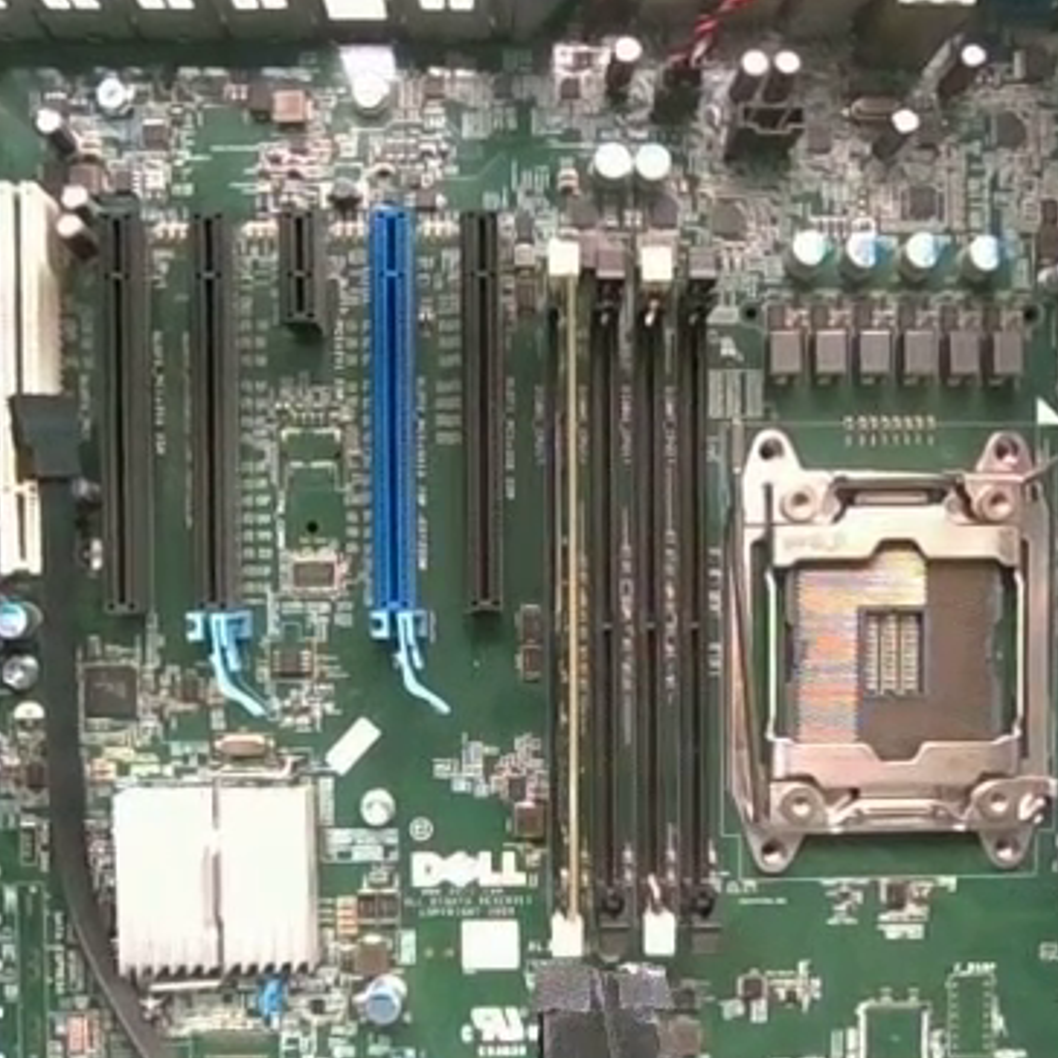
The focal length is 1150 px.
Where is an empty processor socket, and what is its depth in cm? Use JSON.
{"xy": [887, 652], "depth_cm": 27.0}
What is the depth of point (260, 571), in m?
0.268
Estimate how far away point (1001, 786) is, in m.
0.267
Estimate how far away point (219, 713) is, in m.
0.269
